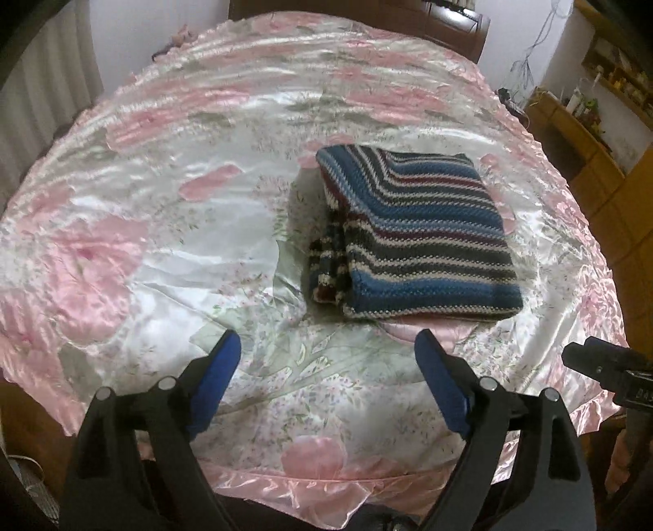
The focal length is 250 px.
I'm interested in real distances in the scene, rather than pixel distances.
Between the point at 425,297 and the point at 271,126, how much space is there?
1.381 ft

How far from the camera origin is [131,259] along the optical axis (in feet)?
0.787

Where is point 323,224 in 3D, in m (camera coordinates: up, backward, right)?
(0.061, -0.328, -0.005)

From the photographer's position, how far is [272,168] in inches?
14.40

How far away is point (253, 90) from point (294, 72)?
20.9 centimetres

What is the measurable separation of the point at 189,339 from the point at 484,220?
0.371 meters

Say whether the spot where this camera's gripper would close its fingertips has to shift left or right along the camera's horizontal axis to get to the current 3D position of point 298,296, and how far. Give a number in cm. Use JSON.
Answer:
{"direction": "left", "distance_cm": 3.0}

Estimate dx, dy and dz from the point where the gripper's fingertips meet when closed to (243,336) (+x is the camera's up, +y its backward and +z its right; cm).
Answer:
(-3.0, -10.2, -8.3)

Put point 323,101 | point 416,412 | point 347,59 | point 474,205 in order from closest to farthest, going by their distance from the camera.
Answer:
point 416,412, point 474,205, point 323,101, point 347,59

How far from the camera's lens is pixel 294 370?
8.98 inches

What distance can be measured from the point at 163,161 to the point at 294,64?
0.628m

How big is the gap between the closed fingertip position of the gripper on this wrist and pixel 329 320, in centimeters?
12.8

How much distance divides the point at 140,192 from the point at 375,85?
743 millimetres

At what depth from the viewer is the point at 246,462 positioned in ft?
0.586

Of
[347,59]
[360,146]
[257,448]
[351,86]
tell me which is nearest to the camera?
[257,448]

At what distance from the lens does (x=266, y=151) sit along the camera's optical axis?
0.385 meters

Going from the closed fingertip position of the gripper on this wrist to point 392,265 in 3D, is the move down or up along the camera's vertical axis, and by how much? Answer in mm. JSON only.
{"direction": "up", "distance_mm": 40}

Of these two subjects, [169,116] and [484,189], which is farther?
[169,116]

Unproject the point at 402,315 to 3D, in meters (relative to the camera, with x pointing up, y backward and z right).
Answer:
(-0.049, -0.268, 0.083)

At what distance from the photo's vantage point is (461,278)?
255 millimetres

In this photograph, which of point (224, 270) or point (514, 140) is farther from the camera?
point (514, 140)

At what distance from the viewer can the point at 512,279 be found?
251mm

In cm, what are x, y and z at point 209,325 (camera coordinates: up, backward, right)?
(-5.5, -22.9, -11.9)

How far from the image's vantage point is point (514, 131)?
674mm

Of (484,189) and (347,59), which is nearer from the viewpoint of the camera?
(484,189)

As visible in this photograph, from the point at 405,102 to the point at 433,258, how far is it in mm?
609

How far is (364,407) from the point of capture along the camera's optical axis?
0.221 metres
